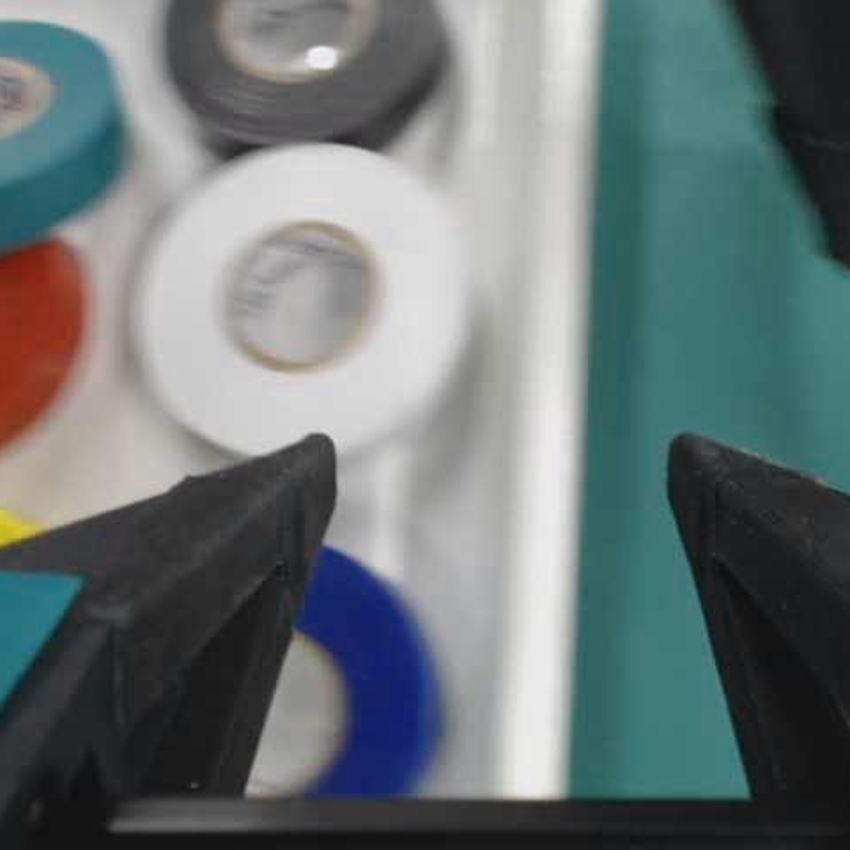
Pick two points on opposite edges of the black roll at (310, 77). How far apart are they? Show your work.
Physical size ≈ 6.5 cm
Edge pixels: (172, 77), (440, 77)
Apparent size = 440 − 172 = 268 px
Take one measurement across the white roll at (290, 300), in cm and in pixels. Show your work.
Physical size ≈ 7.5 cm
Edge pixels: (140, 300), (466, 300)
Apparent size = 466 − 140 = 326 px
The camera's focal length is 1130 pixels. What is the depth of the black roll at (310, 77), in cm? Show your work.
Distance = focal length × physical size ÷ apparent size = 1130 × 6.5 ÷ 268 = 27.4 cm
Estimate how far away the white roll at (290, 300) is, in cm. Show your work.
Distance = focal length × physical size ÷ apparent size = 1130 × 7.5 ÷ 326 = 26.0 cm
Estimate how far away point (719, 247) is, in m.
0.266
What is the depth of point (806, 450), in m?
0.251
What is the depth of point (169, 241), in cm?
26.1
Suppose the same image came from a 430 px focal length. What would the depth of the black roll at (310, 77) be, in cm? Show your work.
Distance = focal length × physical size ÷ apparent size = 430 × 6.5 ÷ 268 = 10.4 cm
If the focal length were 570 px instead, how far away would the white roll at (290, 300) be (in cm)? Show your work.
Distance = focal length × physical size ÷ apparent size = 570 × 7.5 ÷ 326 = 13.1 cm
